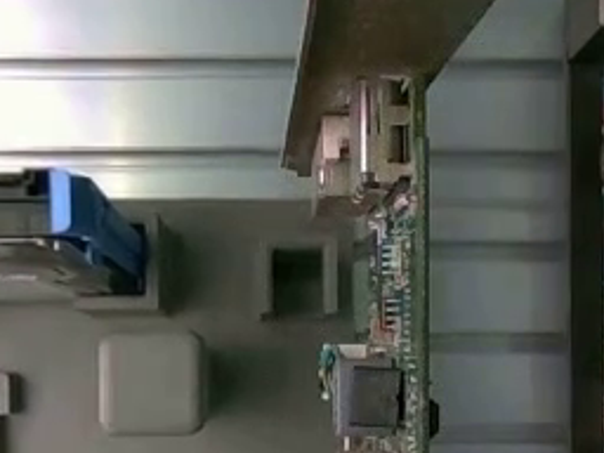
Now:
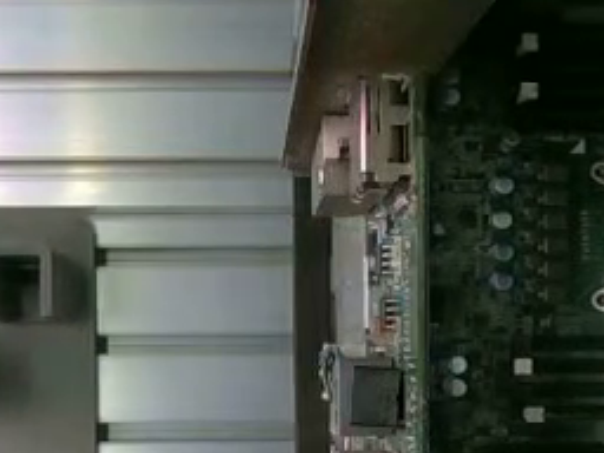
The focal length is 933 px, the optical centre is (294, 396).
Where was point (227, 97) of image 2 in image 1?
[491, 86]
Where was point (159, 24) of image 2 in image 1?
hidden
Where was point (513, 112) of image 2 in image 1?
out of view
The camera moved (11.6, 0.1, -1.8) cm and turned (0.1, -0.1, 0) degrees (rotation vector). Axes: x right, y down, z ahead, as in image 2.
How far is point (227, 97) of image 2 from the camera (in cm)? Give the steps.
Same point in image 1: (491, 86)
Lens distortion: small
Without the rotation = (491, 86) rotated by (-0.1, 0.1, 0) degrees = (493, 88)
Disparity in x = 493 - 227 = 266 px
Pixels from centre = 493 - 294 = 199 px
Depth = (focal length * move right - pixels from centre * move ahead) / disparity = (933 * 11.6 - 199 * (-1.8)) / 266 = (10822.8 - (-358.2)) / 266 = 11181 / 266 = 42.0 cm
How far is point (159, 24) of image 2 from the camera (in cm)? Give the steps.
Same point in image 1: hidden, so can't triangulate
Estimated depth ~ 41.7 cm
